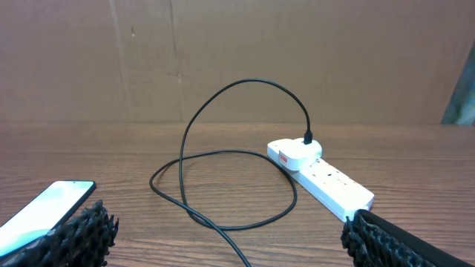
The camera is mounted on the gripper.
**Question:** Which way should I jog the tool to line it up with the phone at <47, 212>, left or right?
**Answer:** left

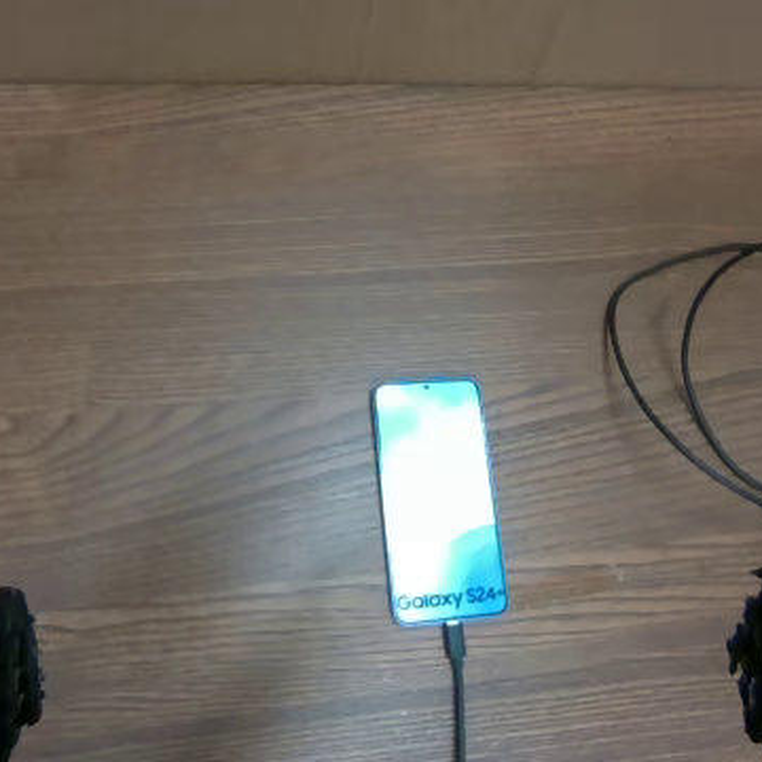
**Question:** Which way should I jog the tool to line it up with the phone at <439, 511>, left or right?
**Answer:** right

